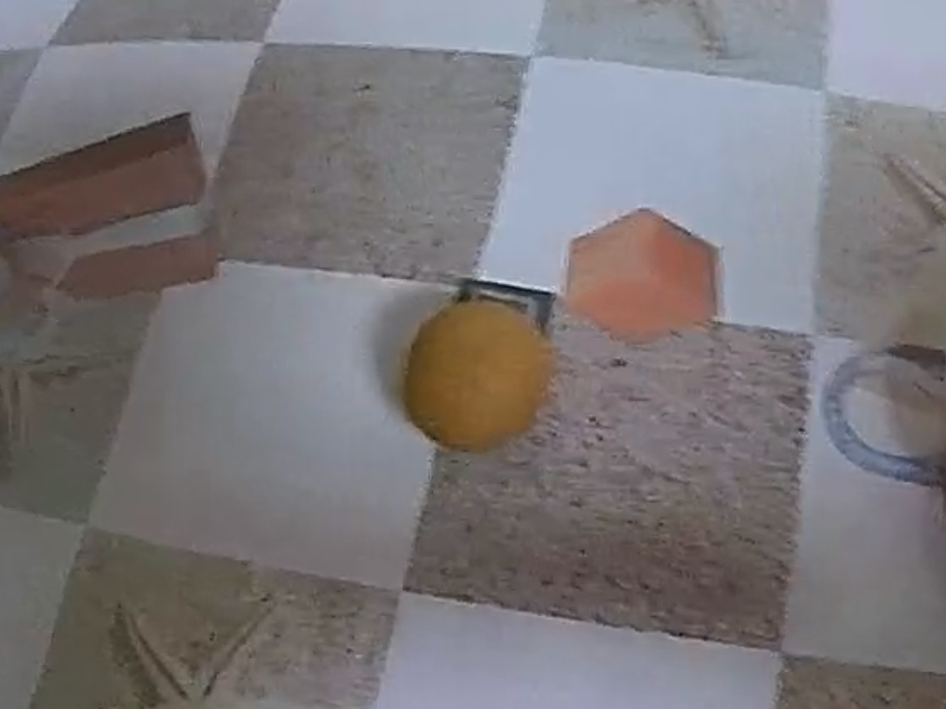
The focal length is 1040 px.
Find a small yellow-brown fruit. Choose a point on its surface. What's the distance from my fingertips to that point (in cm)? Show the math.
Where the fingertips would meet: at (531, 700), depth ≈ 13.1 cm
Small yellow-brown fruit: at (481, 362), depth ≈ 17.4 cm
Forward = object depth − fingertip depth = 17.4 − 13.1 = 4.3 cm
Right of the fingertips ≈ -0.8 cm
Down from the fingertips ≈ -4.6 cm
Distance = √(forward² + right² + down²) = √(4.3² + (-0.8)² + (-4.6)²) = 6.3 cm
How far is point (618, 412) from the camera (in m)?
0.191
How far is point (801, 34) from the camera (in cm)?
22.3
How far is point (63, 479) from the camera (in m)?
0.195
